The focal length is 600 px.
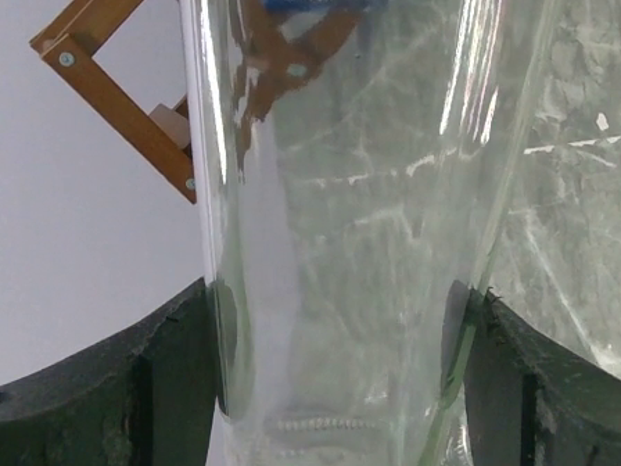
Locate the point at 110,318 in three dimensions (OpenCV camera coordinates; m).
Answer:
(-0.203, 0.087, 0.637)

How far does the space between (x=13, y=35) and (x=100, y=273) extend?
0.798 feet

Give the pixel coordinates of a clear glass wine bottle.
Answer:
(355, 235)

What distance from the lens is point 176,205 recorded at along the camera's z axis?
65.9 centimetres

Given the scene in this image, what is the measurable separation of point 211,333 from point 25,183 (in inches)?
21.40

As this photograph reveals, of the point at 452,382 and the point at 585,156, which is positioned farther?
the point at 585,156

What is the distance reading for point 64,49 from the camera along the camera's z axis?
35.5 cm

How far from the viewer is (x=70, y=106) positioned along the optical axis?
61.6cm

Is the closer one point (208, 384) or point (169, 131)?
point (208, 384)

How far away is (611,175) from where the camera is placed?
0.28 meters

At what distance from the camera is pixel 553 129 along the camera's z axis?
0.31 metres

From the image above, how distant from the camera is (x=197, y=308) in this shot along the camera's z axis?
12.5 cm

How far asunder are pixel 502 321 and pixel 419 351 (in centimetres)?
3.4

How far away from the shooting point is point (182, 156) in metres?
0.41

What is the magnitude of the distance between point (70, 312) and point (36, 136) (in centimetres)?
17.5

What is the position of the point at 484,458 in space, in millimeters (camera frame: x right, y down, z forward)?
(33, 43, 111)

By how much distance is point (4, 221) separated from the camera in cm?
59.8

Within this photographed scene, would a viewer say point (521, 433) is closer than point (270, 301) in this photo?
Yes
